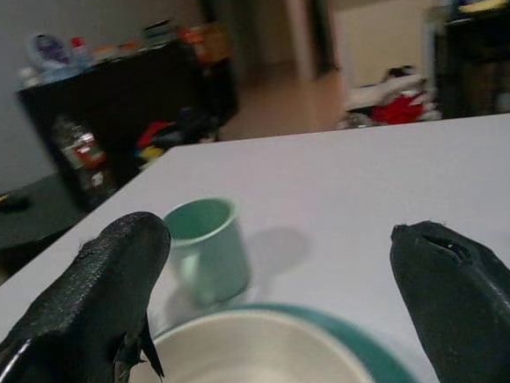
> From this photo, how wide is the cup? Round it.
6 cm
> Give the true size of the cup along its longest axis. Round it.
10 cm
> Find the distance between the cup and the camera. Round it.
29 cm
